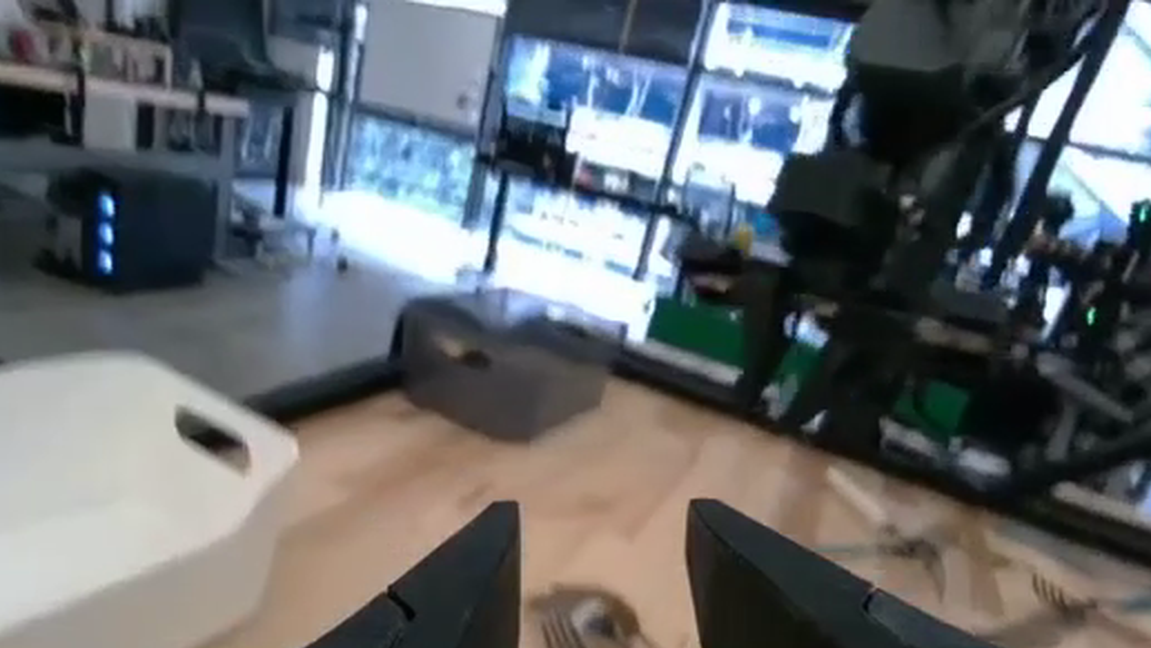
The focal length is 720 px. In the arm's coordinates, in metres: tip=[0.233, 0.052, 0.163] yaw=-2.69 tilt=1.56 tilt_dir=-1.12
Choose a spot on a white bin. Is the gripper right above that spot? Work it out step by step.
White bin: at (47, 542)
Spot straight below the gripper: below the image
Gap right in the image ≈ -0.208 m
Gap up in the image ≈ 0.197 m
Image right, in the arm's axes = (cos(yaw), sin(yaw)) = (cos(-2.69), sin(-2.69)) = (-0.900, -0.436)
Image up, in the arm's axes = (-sin(yaw), cos(yaw)) = (0.436, -0.900)
Move = gap right * image right + gap up * image up = -0.208 * (-0.900, -0.436) + 0.197 * (0.436, -0.900) = (0.273, -0.087) m
Target = tip + move = (0.233, 0.052) + (0.273, -0.087) = (0.506, -0.035) m
Length of the move = sqrt(0.273^2 + (-0.087)^2) = 0.287 m
Lined up (within 0.02 m)? 0.287 >= 0.02, so no
